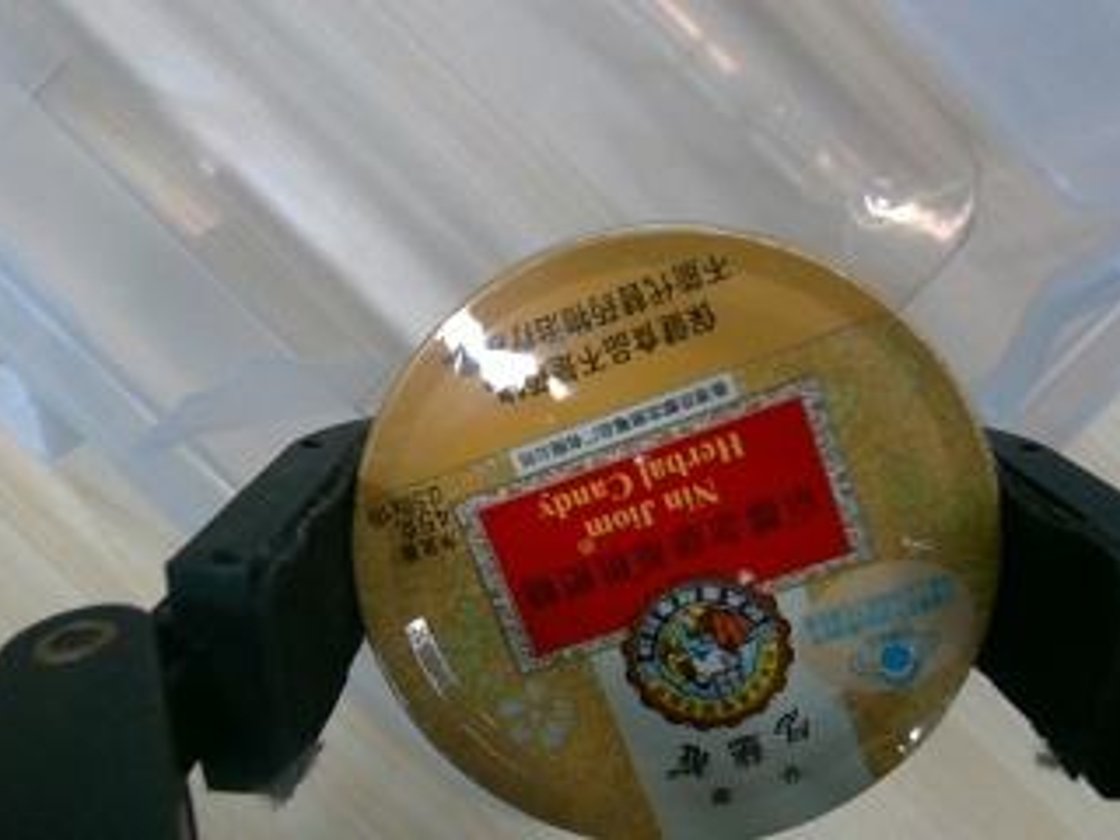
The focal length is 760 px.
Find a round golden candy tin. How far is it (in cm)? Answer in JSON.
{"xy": [677, 526], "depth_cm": 7.7}
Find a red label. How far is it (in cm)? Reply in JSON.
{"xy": [719, 502], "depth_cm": 7.6}
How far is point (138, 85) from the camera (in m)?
0.207
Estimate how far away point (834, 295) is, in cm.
7.3
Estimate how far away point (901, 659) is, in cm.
7.9
